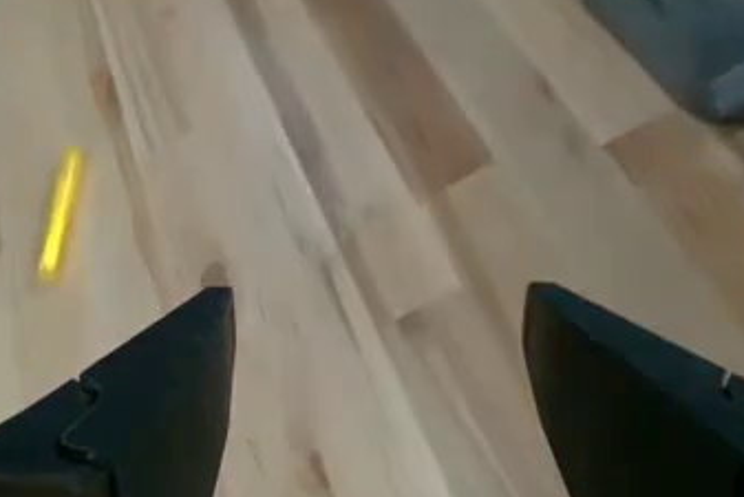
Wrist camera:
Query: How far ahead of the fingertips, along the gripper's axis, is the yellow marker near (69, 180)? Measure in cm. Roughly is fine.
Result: 30
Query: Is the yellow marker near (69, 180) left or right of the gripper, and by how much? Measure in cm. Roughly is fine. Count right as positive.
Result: -16
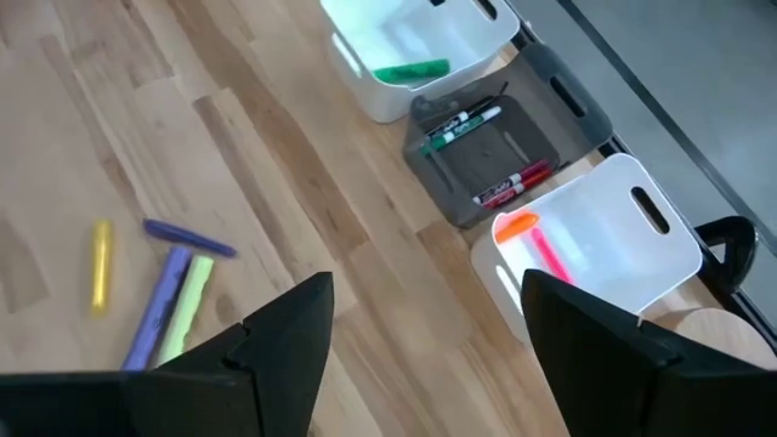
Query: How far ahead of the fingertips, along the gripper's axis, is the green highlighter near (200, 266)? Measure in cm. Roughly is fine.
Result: 22
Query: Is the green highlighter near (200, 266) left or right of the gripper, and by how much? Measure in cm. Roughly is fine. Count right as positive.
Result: -19
